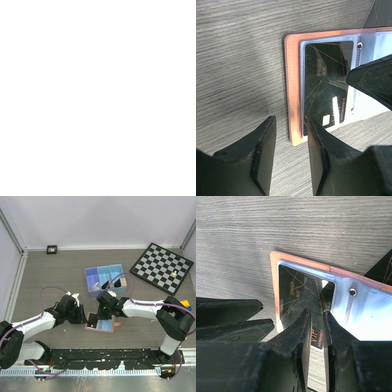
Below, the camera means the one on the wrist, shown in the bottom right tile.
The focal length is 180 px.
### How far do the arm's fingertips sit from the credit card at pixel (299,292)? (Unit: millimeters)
The distance separating the credit card at pixel (299,292) from the fingertips is 29 mm.

